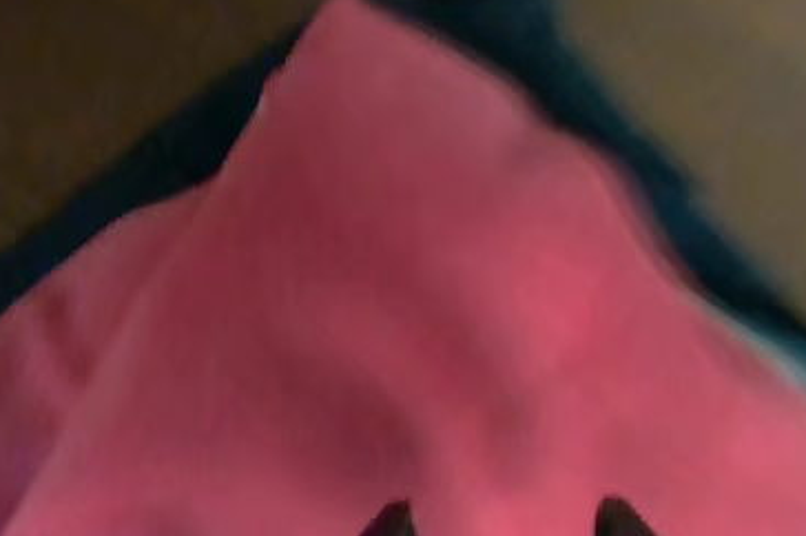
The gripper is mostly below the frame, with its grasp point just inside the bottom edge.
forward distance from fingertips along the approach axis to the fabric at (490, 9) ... 0.240 m.
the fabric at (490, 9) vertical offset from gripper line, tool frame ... Up: 0.042 m.
